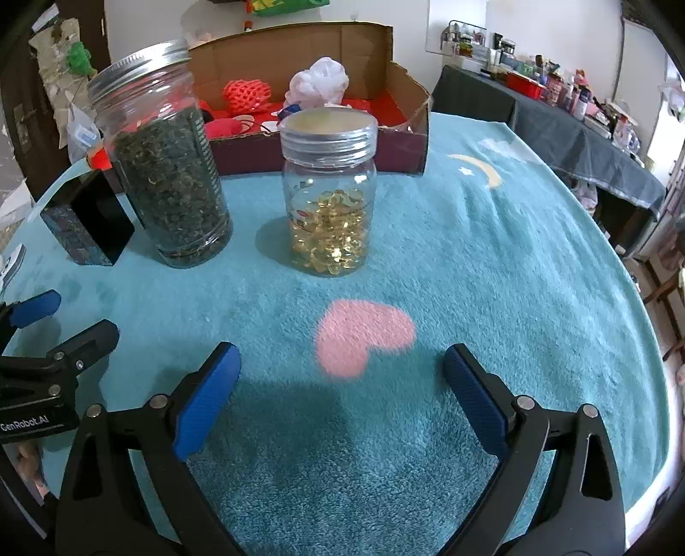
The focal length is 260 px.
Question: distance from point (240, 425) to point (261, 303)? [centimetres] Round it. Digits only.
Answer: 6

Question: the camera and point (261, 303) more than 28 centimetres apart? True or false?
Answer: false

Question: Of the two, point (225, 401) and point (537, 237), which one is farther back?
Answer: point (537, 237)

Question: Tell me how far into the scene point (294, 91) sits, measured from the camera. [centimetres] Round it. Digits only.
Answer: 29

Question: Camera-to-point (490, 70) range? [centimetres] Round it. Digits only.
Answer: 74

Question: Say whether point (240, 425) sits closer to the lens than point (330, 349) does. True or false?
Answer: true

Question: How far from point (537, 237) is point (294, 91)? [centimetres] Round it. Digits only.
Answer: 33

